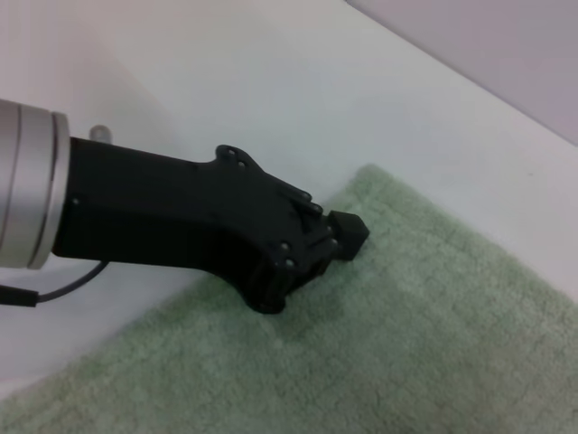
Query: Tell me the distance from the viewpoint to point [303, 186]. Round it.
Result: Close to 13 inches.
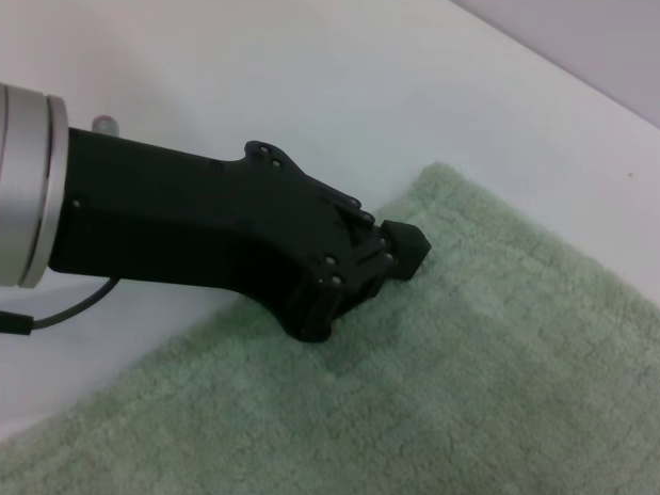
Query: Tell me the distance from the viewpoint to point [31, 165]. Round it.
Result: Close to 7 inches.
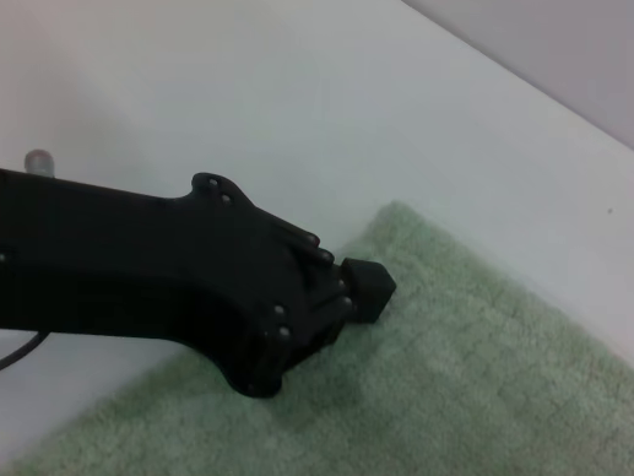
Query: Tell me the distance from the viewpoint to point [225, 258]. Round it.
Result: Close to 9 inches.
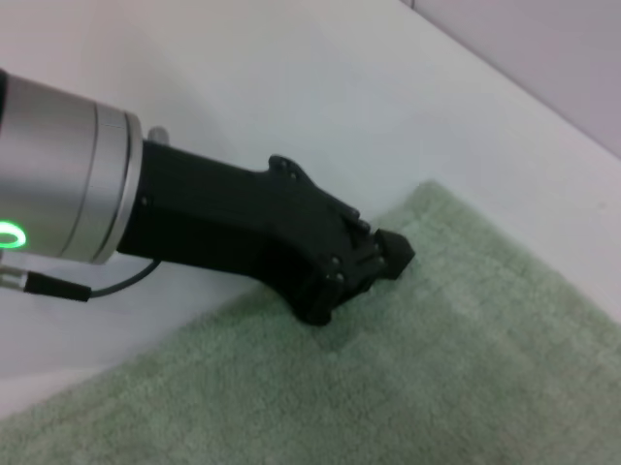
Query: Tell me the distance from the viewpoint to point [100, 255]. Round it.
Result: Close to 8 inches.
